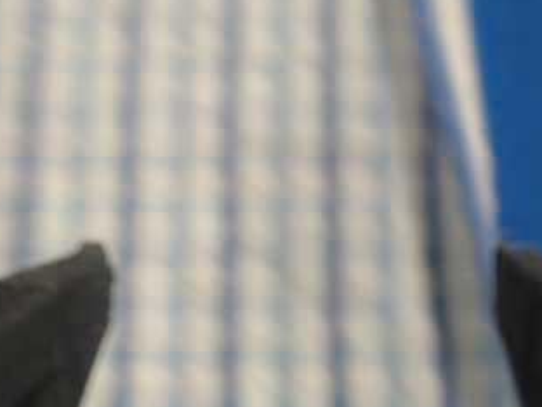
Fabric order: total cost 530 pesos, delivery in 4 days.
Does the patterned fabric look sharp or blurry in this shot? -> blurry
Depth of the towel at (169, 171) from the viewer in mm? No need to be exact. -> 267 mm
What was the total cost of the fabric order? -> 530 pesos
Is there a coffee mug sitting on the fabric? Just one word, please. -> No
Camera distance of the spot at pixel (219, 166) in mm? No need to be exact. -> 267 mm
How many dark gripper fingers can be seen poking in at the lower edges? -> two
